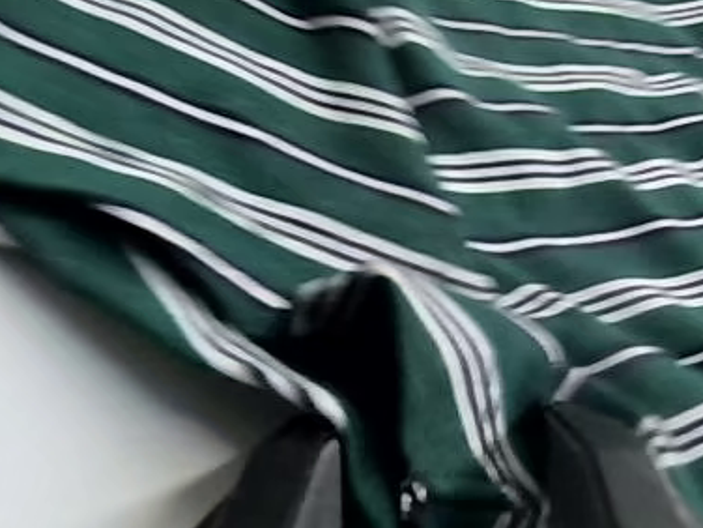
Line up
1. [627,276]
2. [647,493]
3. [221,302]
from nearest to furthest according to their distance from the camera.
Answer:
[647,493] → [221,302] → [627,276]

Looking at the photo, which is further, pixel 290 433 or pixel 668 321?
pixel 668 321

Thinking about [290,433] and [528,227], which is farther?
[528,227]

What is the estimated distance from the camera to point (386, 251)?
0.362 ft

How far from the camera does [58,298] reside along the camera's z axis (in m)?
0.098

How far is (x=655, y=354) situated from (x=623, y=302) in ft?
0.050

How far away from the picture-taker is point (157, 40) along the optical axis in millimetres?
132

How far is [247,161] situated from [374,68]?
0.143 ft

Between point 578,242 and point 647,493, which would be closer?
point 647,493

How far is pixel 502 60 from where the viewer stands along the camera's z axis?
166 mm

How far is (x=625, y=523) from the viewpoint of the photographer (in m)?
0.056

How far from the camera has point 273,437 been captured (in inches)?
3.00

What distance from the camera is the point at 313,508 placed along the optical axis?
2.58 inches

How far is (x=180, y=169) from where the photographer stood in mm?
110

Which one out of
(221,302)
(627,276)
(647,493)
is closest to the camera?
(647,493)

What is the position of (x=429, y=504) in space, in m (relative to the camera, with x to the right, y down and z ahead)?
(0.011, 0.033, 0.074)

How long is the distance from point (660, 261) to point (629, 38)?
9.4cm

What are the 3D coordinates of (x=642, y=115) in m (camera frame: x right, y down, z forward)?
(0.089, -0.046, 0.172)

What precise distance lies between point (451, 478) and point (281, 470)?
24mm

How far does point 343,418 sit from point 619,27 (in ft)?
0.586

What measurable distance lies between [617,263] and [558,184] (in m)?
0.025

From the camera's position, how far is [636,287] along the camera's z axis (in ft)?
0.427

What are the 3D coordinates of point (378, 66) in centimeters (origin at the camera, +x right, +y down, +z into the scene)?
(0.7, -4.5, 14.1)
